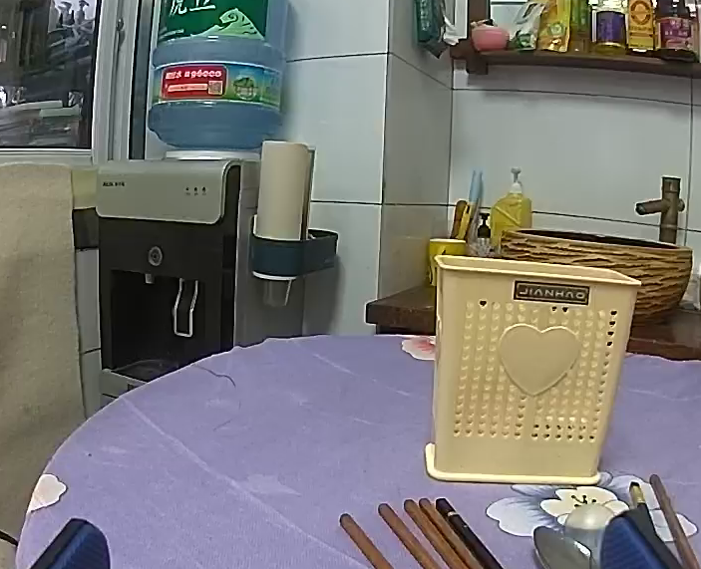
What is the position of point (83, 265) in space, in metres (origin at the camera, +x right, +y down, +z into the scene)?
(-0.532, -0.046, 1.139)

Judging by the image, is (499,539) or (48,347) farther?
(48,347)

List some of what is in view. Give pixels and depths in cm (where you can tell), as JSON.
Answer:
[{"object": "cream perforated utensil holder", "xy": [532, 367], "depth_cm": 40.8}, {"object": "water dispenser", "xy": [198, 269]}]

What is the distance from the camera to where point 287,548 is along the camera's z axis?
32.9 centimetres

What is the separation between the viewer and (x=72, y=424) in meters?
1.131

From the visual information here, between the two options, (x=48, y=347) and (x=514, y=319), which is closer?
(x=514, y=319)

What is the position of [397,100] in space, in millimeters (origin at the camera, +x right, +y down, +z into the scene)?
(94, -375, 1200)

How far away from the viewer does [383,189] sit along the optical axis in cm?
118.5

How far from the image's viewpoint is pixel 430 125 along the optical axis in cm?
137.4

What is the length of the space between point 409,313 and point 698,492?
749 mm

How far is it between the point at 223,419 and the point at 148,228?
2.120ft

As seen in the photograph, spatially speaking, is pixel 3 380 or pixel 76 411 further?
pixel 76 411

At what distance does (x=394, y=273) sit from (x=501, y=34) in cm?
63.8

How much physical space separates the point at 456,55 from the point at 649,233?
64.0 cm

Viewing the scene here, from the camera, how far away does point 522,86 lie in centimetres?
142.5

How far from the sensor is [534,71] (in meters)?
1.405

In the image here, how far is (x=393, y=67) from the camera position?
46.02 inches

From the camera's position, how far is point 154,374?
115.6 centimetres
